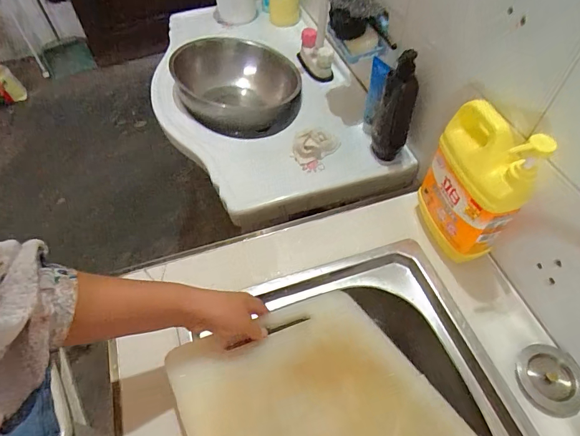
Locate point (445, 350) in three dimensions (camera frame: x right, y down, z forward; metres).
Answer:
(0.228, 0.193, 0.566)

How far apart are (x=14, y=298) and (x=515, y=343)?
609mm

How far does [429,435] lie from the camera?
1.400ft

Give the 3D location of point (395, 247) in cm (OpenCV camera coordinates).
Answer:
(17.5, 4.8, 63.8)

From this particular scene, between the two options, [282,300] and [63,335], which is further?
[282,300]

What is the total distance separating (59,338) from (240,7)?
3.308ft

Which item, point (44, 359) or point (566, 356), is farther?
point (566, 356)

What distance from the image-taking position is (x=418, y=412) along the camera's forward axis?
446 mm

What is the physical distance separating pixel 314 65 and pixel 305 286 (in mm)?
574

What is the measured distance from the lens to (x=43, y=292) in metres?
0.34

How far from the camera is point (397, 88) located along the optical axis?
0.68m

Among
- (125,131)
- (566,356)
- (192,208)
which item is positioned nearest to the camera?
(566,356)

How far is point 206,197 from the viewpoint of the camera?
5.465ft

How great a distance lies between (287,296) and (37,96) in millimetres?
2372

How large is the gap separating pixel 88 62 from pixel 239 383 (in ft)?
8.00

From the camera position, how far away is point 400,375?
480 millimetres

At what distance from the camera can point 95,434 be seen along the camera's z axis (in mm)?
876

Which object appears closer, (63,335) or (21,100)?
(63,335)

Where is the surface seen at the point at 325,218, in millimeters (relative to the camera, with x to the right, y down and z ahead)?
(62, 2, 674)

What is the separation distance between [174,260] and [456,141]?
1.526 ft

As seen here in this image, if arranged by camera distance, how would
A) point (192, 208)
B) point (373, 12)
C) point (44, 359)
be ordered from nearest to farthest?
1. point (44, 359)
2. point (373, 12)
3. point (192, 208)

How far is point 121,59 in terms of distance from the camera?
222.3 cm

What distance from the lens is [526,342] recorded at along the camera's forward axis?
550mm
